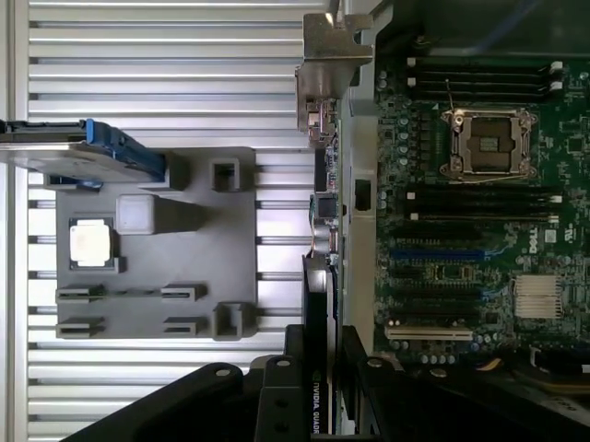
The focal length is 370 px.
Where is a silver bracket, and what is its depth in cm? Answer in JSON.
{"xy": [333, 57], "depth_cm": 13.4}
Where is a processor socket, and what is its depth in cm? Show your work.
Location: (490, 138)
Edges: (451, 145), (529, 145)
Apparent span = 529 - 451 = 78 px
Actual span: about 8.1 cm
Distance from the camera = focal length * actual span / apparent span = 370 * 8.1 / 78 = 38.4 cm
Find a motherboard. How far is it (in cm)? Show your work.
Location: (484, 179)
Edges: (482, 60), (482, 361)
Apparent span = 361 - 60 = 301 px
Actual span: about 30.9 cm
Distance from the camera = focal length * actual span / apparent span = 370 * 30.9 / 301 = 38.0 cm
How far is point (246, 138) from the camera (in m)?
0.396
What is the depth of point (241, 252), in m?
0.393
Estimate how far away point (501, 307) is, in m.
0.378
